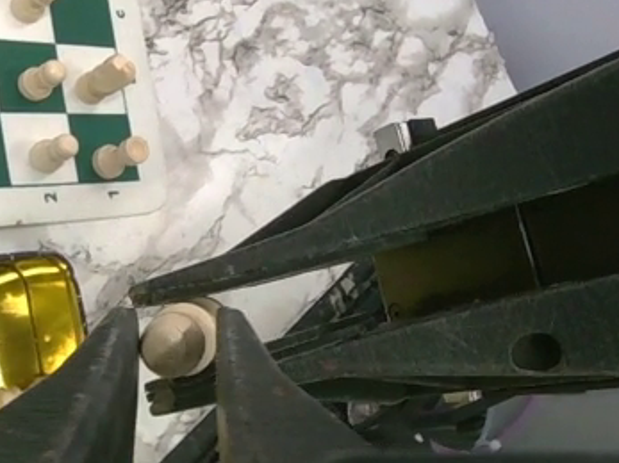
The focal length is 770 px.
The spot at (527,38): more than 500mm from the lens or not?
yes
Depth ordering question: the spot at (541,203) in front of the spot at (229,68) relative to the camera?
yes
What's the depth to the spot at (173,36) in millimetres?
444
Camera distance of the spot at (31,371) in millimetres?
342
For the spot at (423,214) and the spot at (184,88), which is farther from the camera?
spot at (184,88)
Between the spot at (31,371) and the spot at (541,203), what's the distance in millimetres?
253
